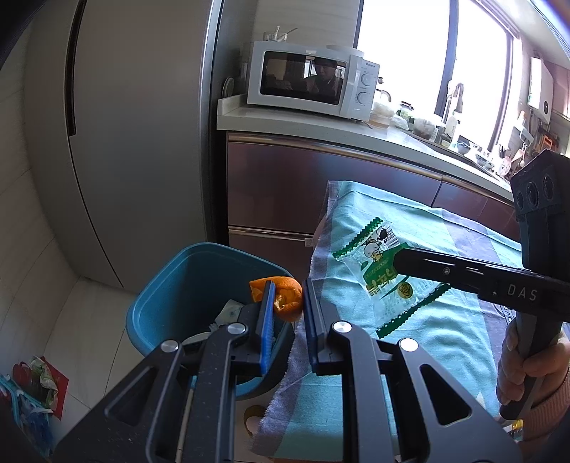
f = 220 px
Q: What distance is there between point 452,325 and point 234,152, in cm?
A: around 62.2 cm
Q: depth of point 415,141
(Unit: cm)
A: around 74.1 cm
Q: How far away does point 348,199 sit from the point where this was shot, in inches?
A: around 15.1 in
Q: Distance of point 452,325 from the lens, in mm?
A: around 192 mm
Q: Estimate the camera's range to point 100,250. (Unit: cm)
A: around 68.7 cm
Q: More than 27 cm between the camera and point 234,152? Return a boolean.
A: true
